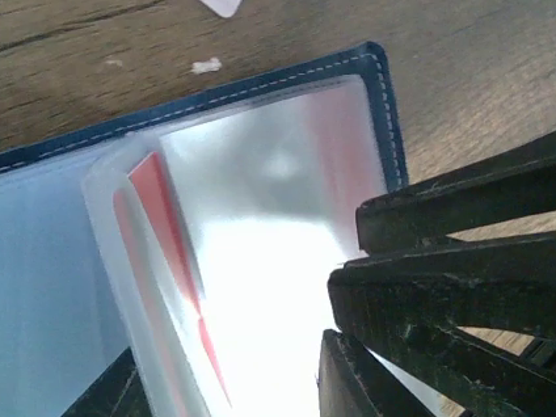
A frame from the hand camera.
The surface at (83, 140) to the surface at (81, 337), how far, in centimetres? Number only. 4.5
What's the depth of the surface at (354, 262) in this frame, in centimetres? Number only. 10.0
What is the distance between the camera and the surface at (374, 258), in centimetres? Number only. 9.7
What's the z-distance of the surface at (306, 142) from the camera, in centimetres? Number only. 14.8
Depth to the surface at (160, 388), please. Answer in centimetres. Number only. 8.2
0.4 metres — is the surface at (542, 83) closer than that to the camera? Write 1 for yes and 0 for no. 1
